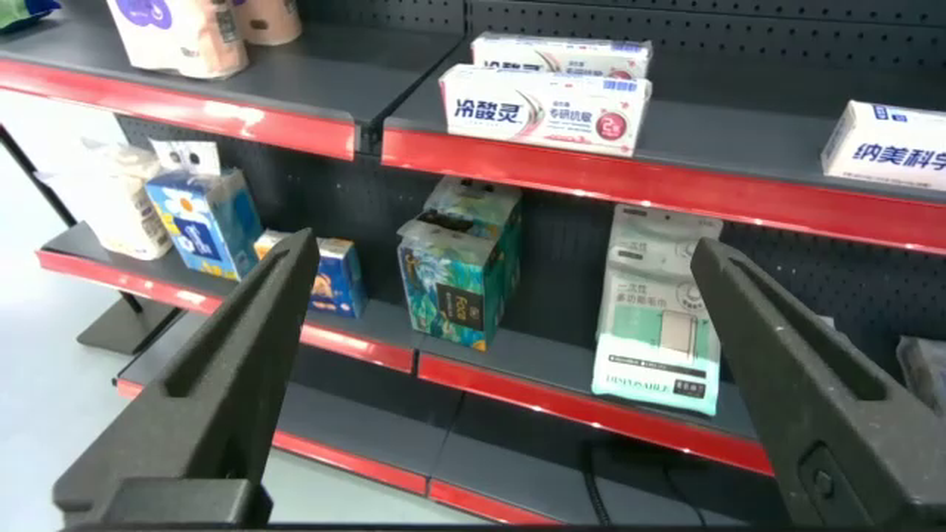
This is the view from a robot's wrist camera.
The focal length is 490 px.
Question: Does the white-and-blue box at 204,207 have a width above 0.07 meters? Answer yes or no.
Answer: yes

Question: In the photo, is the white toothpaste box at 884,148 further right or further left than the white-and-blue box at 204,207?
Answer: right

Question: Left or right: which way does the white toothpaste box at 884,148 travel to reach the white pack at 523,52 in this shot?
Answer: left

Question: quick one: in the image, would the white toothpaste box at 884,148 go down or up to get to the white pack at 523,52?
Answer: up

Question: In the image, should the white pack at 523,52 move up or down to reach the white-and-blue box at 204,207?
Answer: down

